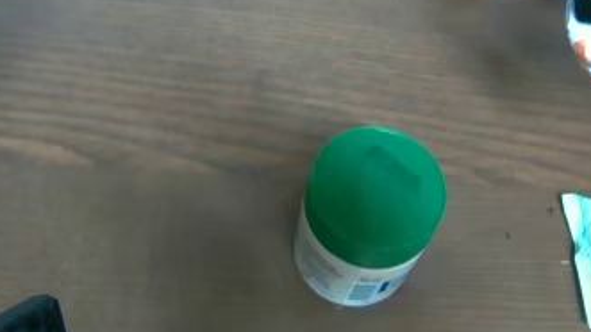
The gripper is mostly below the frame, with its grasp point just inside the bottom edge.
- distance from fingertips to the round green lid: 0.176m
